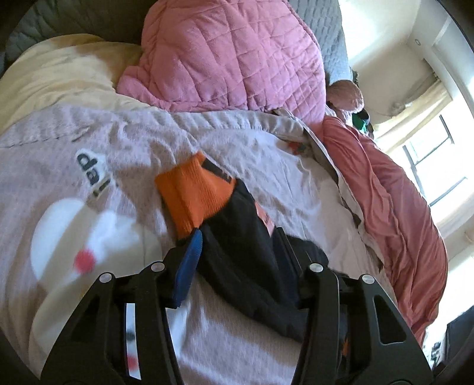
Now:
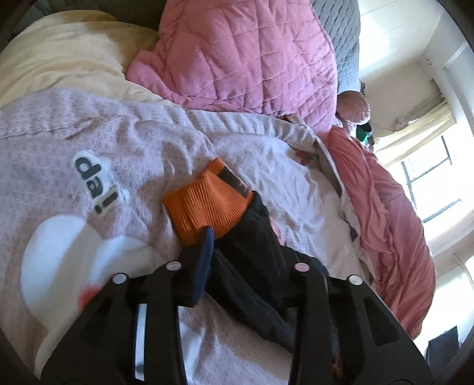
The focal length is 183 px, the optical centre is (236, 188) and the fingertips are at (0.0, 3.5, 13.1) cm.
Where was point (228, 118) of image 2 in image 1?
[212, 117]
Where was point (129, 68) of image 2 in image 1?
[118, 83]
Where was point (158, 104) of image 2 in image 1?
[145, 110]
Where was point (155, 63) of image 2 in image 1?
[140, 76]
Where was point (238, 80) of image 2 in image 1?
[218, 81]
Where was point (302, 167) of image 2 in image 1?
[292, 157]
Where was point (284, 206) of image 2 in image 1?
[273, 192]
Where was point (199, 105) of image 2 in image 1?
[185, 108]
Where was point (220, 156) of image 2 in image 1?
[204, 149]
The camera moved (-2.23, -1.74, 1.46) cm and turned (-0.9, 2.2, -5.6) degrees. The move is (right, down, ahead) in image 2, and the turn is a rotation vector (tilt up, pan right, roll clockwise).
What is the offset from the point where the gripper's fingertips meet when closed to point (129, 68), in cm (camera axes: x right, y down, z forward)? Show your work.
Match in image 1: (118, 83)
Lens distortion: too large to triangulate
Estimated depth: about 13.7 cm
Right of the camera: about -11.4 cm
Down from the camera: about -12.8 cm
From the fingertips = (right, down, depth) - fingertips = (-11.4, -12.8, 13.7) - (0.0, 3.5, 13.1) = (-11.4, -16.3, 0.6) cm
If I closed now, would that point be between the fingertips? no
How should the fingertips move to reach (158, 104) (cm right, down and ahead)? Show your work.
Match in image 1: (145, 110)
Lens distortion: too large to triangulate
Estimated depth: about 14.8 cm
Right of the camera: about -7.5 cm
Down from the camera: about -8.0 cm
From the fingertips = (right, down, depth) - fingertips = (-7.5, -8.0, 14.8) - (0.0, 3.5, 13.1) = (-7.5, -11.5, 1.7) cm
If I closed now, would that point be between the fingertips? no
